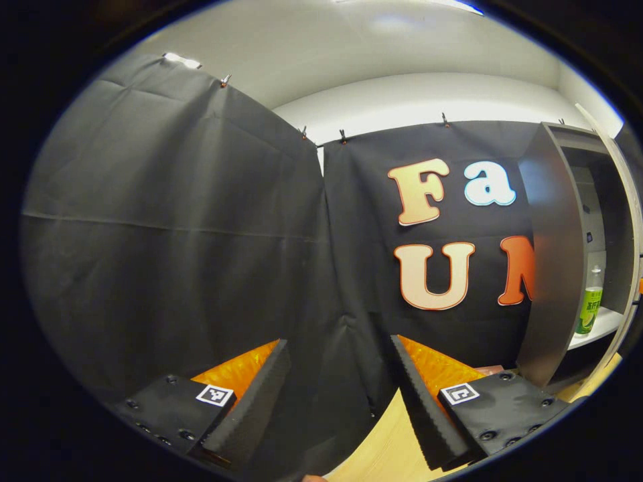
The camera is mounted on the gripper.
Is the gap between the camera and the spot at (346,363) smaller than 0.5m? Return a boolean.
False
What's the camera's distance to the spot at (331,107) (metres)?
1.432m.
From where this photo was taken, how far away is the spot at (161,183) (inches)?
13.6in.
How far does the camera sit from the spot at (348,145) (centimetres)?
107.3cm.
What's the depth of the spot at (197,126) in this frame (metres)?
0.411m.
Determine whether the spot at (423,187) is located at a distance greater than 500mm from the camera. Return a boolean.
True
